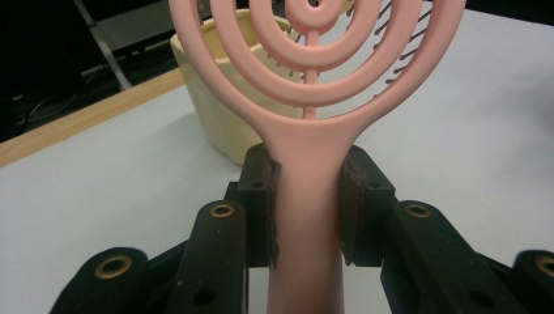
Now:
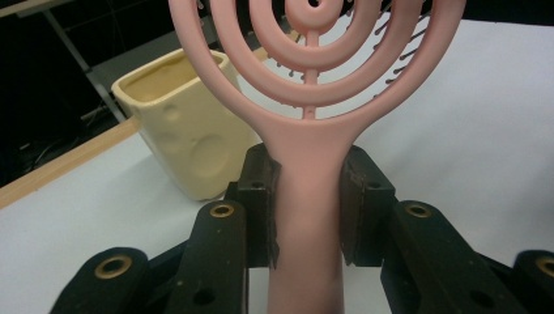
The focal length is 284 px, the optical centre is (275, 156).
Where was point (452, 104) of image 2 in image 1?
[490, 98]
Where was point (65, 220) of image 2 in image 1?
[100, 172]
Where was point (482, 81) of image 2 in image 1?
[520, 80]
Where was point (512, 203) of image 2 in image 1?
[550, 196]
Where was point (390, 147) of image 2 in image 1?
[429, 133]
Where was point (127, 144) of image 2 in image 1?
[157, 103]
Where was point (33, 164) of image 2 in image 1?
[27, 116]
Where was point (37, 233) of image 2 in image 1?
[71, 181]
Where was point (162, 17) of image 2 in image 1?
out of view
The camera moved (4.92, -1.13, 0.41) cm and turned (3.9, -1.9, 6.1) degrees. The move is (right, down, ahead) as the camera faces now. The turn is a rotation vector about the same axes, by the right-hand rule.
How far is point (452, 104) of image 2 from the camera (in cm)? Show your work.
Same point in image 1: (490, 98)
Lens distortion: small
Corrected for the turn = (490, 98) rotated by (-3.9, 1.9, -6.1) degrees = (495, 93)
Disparity in x = 495 − 452 = 43 px
Pixels from centre = 495 − 275 = 220 px
Depth = (focal length × move right − pixels from centre × move ahead) ÷ disparity = (284 × 4.92 − 220 × 0.41) ÷ 43 = (1397.28 − 90.2) ÷ 43 = 1307.08 ÷ 43 = 30.4 cm
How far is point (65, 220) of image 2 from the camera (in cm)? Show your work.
Same point in image 1: (100, 172)
Lens distortion: small
Corrected for the turn = (100, 172) rotated by (-3.9, 1.9, -6.1) degrees = (115, 209)
Disparity in x = 115 − 65 = 50 px
Pixels from centre = 115 − 275 = -160 px
Depth = (focal length × move right − pixels from centre × move ahead) ÷ disparity = (284 × 4.92 − (-160) × 0.41) ÷ 50 = (1397.28 − (-65.6)) ÷ 50 = 1462.88 ÷ 50 = 29.3 cm
